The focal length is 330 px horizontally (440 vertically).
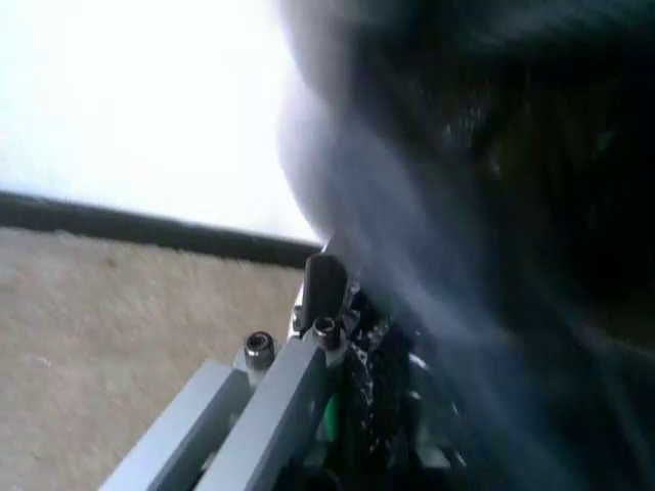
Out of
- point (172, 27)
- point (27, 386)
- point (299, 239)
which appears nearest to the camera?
point (172, 27)

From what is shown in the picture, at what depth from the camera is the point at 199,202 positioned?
1.607 feet

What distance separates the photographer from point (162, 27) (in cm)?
33.6

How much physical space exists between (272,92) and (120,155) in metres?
0.212

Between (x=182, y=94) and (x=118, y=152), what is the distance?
11.6 centimetres

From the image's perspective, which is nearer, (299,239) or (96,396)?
(96,396)

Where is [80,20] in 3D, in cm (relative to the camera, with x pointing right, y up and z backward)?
(-24.6, 17.2, -32.5)

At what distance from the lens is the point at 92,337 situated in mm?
440

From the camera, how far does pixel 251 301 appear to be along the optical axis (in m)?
0.542

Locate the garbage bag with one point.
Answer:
(481, 205)

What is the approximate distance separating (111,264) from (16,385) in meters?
0.152

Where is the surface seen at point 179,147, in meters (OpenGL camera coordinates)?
(-0.191, 0.100, -0.428)

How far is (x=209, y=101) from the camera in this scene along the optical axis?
15.47 inches

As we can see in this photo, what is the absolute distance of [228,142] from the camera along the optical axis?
431 mm

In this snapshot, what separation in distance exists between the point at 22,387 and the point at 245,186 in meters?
0.323

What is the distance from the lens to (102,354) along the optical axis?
43.5 centimetres

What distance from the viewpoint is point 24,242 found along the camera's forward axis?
0.461 meters

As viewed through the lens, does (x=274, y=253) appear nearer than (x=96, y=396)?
No
